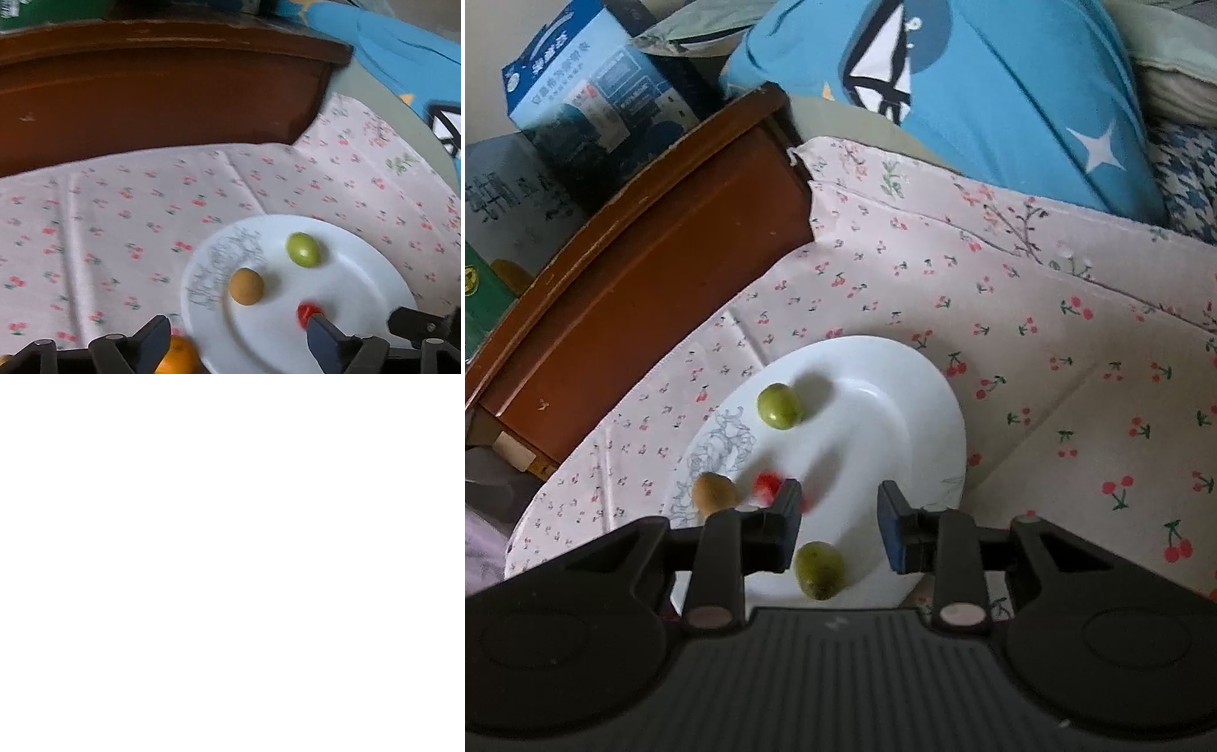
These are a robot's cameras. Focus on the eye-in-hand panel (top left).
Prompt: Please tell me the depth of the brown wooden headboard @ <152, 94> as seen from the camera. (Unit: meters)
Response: I'd estimate 0.359 meters.

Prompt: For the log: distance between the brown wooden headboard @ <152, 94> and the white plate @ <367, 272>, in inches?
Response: My estimate is 11.7 inches.

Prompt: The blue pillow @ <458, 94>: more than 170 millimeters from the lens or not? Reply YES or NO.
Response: YES

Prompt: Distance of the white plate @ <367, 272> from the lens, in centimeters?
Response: The camera is 28.5 centimeters from the white plate @ <367, 272>.

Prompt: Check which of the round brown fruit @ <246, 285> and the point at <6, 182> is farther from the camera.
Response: The point at <6, 182>.

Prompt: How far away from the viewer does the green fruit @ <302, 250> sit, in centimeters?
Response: It's about 27.5 centimeters away.

